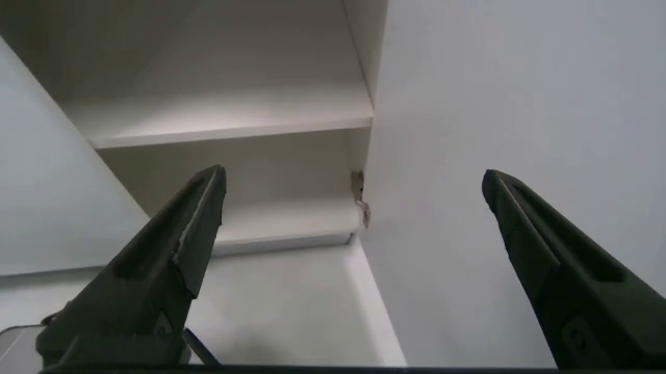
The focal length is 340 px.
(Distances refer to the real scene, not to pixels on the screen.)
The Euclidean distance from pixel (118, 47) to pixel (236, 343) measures 57.5cm.
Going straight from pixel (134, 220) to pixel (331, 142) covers 44.7cm.
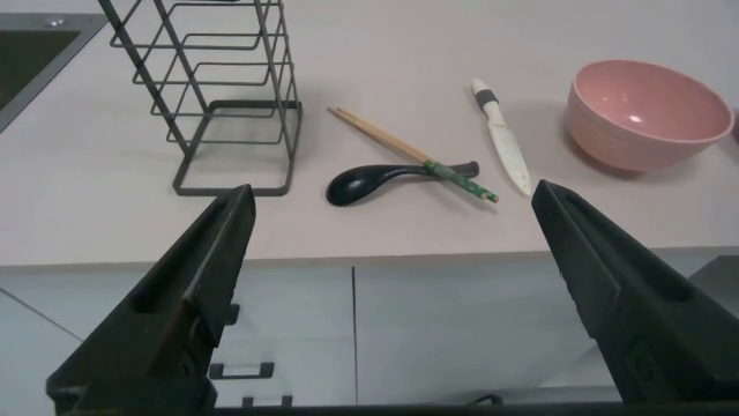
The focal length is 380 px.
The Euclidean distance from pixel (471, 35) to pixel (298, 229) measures 49.6cm.
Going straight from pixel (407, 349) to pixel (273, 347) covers 20.5cm.
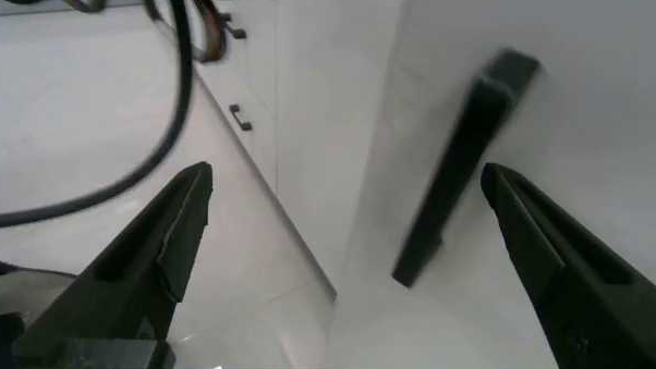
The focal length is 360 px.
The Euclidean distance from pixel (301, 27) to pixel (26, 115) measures 114.3cm.
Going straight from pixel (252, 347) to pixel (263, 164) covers 37.5cm.
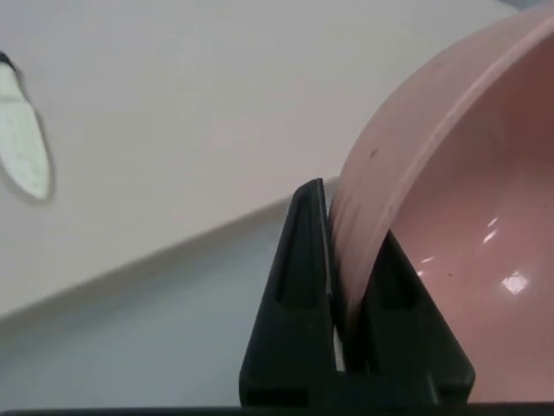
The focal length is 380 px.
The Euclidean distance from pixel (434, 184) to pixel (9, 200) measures 24.5cm.
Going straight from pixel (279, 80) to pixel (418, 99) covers 32.8cm.
